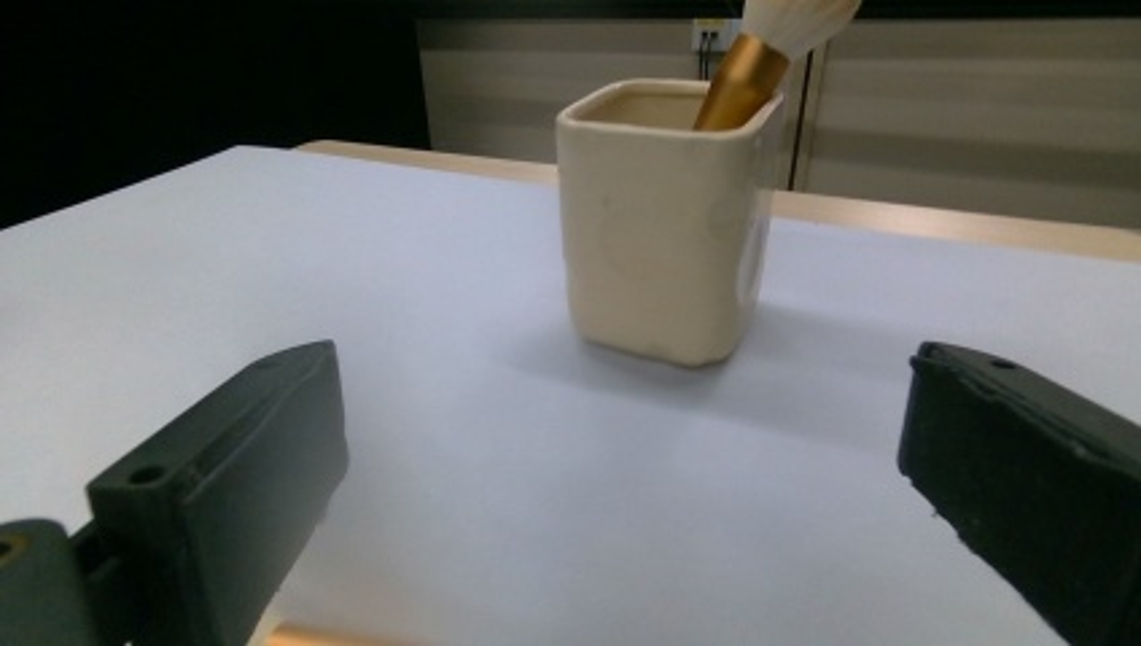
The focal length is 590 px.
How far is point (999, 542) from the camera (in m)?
0.07
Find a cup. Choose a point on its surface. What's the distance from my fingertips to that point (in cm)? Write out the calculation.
Where the fingertips would meet: at (615, 355), depth ≈ 11.2 cm
Cup: at (666, 224), depth ≈ 22.6 cm
Forward = object depth - fingertip depth = 22.6 - 11.2 = 11.4 cm
Right of the fingertips ≈ 2.8 cm
Down from the fingertips ≈ -4.4 cm
Total distance = √(forward² + right² + down²) = √(11.4² + 2.8² + (-4.4)²) = 12.5 cm
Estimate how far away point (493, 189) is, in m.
0.47
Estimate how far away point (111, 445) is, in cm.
24.9
